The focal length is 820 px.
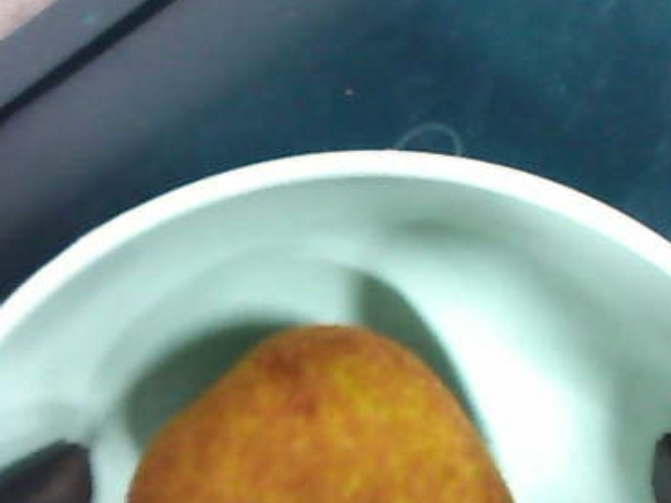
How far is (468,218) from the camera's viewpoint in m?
0.122

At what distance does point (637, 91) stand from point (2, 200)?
0.123 m

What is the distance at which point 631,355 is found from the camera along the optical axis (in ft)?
0.405

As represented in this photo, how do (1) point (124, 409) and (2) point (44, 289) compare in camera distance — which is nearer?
(2) point (44, 289)

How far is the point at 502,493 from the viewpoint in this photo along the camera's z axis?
0.390 ft

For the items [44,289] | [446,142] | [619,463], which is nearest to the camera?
[44,289]

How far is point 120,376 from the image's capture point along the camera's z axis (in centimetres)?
13.4

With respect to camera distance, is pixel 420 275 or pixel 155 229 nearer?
pixel 155 229

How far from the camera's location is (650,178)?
15.6cm

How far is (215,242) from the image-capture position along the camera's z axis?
0.122 meters

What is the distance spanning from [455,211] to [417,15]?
0.056 m

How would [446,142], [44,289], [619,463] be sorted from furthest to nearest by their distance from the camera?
1. [446,142]
2. [619,463]
3. [44,289]

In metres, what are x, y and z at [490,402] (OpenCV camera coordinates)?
(0.027, 0.027, 0.144)

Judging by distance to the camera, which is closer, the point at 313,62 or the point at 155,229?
the point at 155,229

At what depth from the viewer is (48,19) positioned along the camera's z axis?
0.525 feet

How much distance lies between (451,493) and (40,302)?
0.060 meters

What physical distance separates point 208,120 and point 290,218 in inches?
1.77

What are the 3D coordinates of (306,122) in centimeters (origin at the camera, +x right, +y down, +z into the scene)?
(-0.6, -2.5, 15.9)

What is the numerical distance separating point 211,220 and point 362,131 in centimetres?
5.5

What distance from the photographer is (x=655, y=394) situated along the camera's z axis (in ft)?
0.403

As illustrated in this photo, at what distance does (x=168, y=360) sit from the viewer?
0.454 ft

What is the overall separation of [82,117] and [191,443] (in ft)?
0.241

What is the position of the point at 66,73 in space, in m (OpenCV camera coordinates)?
(-0.051, -0.034, 0.161)
